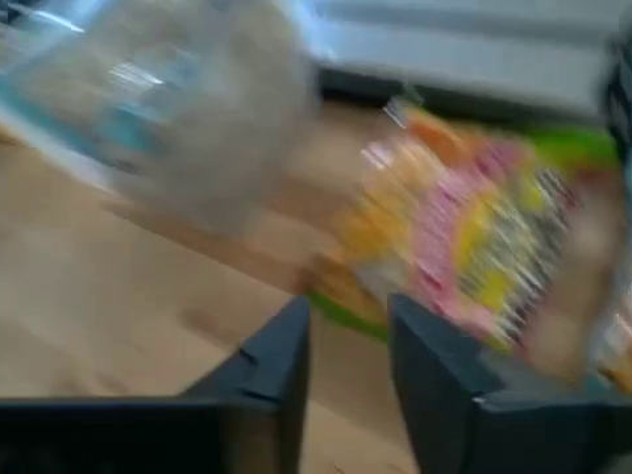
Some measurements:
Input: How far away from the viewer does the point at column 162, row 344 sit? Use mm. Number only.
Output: 240
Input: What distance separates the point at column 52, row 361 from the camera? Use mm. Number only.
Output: 248
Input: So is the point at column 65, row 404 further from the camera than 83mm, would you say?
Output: no
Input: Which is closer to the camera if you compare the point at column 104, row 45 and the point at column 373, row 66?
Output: point at column 104, row 45
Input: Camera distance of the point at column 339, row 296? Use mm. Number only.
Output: 211
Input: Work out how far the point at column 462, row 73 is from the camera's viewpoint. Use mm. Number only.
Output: 295
